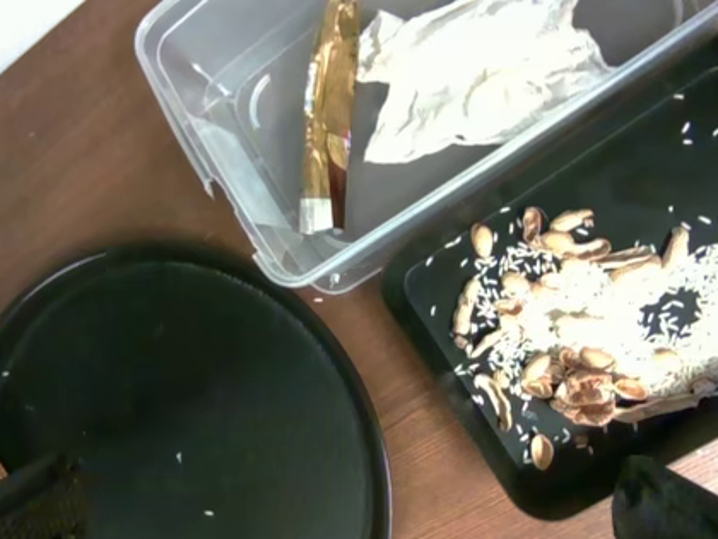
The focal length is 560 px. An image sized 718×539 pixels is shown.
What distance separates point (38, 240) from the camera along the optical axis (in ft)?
1.490

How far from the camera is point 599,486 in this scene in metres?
0.333

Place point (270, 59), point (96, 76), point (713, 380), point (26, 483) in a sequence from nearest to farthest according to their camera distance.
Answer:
point (26, 483), point (713, 380), point (270, 59), point (96, 76)

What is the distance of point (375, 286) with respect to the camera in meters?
0.390

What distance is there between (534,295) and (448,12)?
0.192 metres

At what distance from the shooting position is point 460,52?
0.360 metres

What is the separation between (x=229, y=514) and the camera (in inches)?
15.72

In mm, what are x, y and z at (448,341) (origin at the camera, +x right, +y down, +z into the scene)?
(60, 48, 375)

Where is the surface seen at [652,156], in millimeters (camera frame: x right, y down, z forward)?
(186, -71, 355)

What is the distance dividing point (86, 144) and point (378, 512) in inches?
14.38

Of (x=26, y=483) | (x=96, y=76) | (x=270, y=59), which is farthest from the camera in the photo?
(x=96, y=76)

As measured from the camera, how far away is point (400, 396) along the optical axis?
38.2 centimetres

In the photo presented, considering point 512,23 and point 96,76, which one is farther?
point 96,76

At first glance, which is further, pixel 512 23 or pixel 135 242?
pixel 135 242

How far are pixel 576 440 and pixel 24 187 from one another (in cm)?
47.0

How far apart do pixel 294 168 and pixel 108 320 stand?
0.624 feet

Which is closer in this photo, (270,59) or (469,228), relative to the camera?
(469,228)

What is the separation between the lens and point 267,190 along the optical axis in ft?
1.269

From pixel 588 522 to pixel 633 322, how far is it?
131 mm

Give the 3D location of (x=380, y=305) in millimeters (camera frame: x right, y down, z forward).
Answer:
(15, 25, 388)

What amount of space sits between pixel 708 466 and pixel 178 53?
41.3cm

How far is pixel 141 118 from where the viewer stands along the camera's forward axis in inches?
17.34

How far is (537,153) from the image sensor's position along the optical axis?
1.172ft
